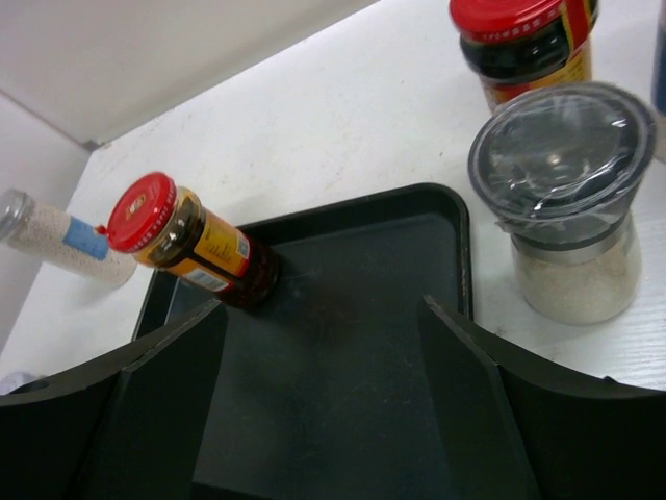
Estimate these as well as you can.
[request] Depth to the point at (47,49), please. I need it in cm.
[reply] 64
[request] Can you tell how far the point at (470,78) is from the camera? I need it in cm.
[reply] 37
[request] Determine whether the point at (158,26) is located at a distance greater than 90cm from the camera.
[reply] No
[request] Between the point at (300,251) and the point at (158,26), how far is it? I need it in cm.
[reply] 45
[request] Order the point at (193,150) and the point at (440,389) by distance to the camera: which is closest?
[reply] point at (440,389)
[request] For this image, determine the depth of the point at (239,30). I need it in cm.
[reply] 59
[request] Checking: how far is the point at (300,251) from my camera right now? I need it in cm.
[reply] 38
